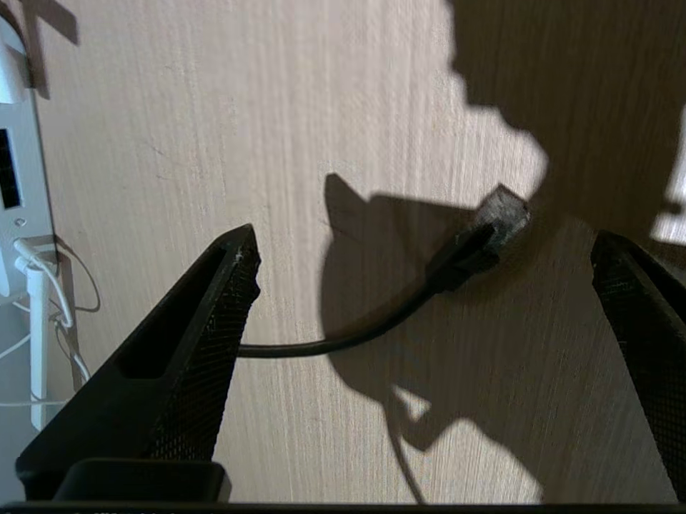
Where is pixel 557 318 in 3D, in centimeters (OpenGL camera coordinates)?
(6.8, -1.9, -13.9)

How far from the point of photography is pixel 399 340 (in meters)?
0.19

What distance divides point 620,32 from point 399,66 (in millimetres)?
62

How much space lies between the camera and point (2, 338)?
459 millimetres

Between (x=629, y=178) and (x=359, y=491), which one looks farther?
(x=359, y=491)

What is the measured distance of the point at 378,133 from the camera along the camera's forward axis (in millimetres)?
156

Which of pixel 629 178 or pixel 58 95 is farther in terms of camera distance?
pixel 58 95

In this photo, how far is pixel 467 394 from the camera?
175 millimetres

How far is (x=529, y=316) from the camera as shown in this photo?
145 mm

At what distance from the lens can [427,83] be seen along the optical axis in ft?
0.46

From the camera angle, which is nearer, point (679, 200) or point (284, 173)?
point (679, 200)

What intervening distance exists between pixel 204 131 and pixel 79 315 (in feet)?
0.83

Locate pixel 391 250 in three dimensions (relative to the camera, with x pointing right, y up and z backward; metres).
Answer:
(0.018, 0.002, -0.172)

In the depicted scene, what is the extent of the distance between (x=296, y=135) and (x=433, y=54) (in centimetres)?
6.5

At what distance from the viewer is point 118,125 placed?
0.25m

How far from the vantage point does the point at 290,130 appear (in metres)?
0.18

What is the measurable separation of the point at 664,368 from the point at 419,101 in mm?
99
